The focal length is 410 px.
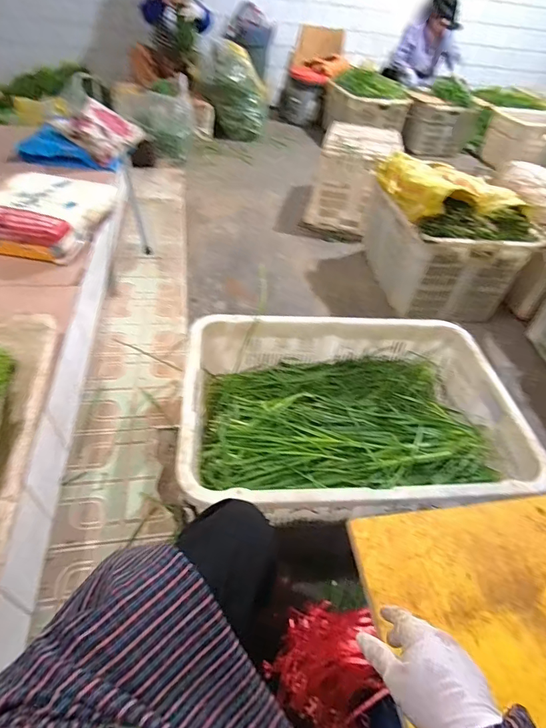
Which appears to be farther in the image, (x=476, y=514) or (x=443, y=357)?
(x=443, y=357)

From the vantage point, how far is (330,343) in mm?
1029

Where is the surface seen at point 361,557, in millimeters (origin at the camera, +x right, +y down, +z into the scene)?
(122, 266, 554)

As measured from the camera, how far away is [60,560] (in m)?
0.702

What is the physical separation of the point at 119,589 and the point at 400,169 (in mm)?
1774

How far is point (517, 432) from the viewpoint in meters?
0.817

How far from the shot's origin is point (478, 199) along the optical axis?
145.0cm

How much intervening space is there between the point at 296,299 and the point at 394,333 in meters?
0.810

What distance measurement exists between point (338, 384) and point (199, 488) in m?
0.500

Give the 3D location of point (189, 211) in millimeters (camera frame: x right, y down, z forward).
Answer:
(-476, -871, 2325)

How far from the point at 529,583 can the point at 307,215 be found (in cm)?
212.3

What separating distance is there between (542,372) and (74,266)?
1.682 metres

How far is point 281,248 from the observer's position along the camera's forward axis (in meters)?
2.034

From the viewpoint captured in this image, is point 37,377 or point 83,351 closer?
point 37,377

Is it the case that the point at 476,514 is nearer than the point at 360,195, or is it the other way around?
the point at 476,514

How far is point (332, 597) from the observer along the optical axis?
34.99 inches

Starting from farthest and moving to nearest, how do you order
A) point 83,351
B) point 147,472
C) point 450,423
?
1. point 83,351
2. point 450,423
3. point 147,472

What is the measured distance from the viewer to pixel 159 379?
1.036 metres

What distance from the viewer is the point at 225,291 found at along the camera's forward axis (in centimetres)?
169.3

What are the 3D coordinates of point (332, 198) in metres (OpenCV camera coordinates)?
(0.327, -0.915, 2.255)

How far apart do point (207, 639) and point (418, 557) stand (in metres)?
0.311

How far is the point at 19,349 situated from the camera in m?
0.789

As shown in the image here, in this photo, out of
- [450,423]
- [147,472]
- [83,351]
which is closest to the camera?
[147,472]
